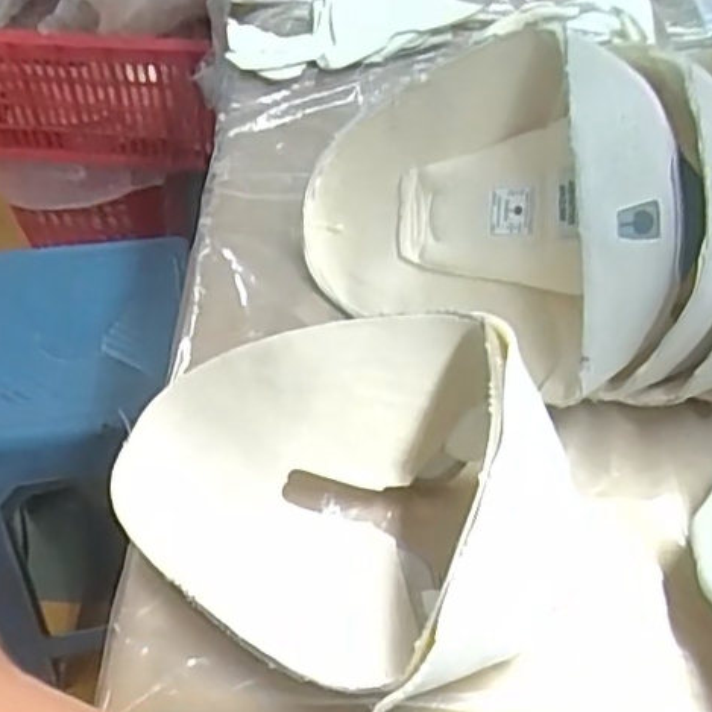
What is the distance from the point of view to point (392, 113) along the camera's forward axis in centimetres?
51.2

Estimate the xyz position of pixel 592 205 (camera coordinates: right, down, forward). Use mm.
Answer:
(114, -72, 421)

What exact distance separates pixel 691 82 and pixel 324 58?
370 mm

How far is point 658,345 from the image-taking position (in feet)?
1.463

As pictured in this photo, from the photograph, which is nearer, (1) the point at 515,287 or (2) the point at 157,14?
(1) the point at 515,287

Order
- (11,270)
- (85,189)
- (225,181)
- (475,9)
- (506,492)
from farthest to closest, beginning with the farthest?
(85,189) > (11,270) > (475,9) > (225,181) > (506,492)

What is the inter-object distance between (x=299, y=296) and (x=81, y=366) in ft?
1.272

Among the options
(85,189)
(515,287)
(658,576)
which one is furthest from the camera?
(85,189)

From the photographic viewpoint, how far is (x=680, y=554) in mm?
422

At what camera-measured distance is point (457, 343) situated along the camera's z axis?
42.1cm

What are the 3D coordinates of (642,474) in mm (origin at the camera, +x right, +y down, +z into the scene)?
(155, 64, 457)

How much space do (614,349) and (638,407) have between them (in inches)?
1.86

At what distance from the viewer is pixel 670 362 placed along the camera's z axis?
17.99 inches

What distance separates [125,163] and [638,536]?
38.43 inches

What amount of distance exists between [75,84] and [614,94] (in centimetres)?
88.0

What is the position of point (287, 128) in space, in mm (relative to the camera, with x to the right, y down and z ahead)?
(-51, -170, 667)

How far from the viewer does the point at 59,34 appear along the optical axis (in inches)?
42.23

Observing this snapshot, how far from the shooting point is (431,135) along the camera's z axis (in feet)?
1.686

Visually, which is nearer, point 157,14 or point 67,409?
point 67,409

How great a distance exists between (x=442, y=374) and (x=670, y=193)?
143mm

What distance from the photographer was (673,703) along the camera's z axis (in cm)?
37.1

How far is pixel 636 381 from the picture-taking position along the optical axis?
46.5 cm
